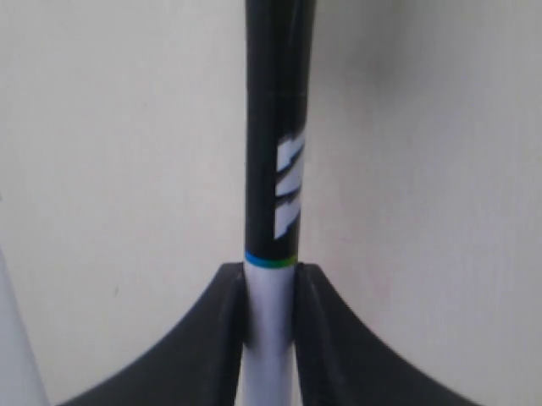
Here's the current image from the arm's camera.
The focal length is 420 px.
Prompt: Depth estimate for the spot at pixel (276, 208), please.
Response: approx. 9.2cm

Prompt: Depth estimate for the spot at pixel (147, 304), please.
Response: approx. 21.3cm

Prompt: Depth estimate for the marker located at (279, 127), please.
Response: approx. 8.5cm

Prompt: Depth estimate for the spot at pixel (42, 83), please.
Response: approx. 20.2cm

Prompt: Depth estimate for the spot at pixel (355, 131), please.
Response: approx. 15.0cm

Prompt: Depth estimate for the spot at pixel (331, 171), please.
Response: approx. 15.7cm

